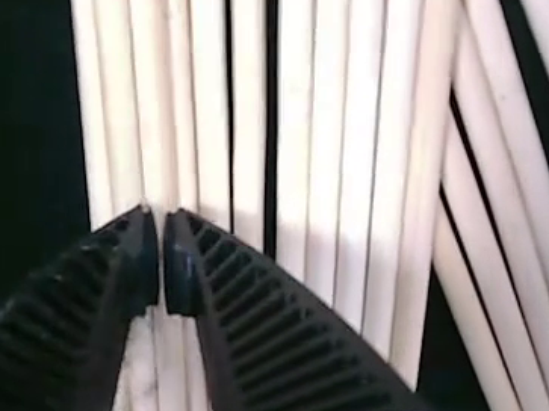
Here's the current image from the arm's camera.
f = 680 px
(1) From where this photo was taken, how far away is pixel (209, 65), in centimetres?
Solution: 12.1 cm
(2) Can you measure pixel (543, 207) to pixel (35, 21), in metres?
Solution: 0.099 m
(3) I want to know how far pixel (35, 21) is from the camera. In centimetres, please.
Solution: 11.6 cm
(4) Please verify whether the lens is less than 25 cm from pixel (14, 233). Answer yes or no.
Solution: yes
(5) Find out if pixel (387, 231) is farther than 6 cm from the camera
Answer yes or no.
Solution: yes
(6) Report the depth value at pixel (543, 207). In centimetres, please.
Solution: 13.5 cm
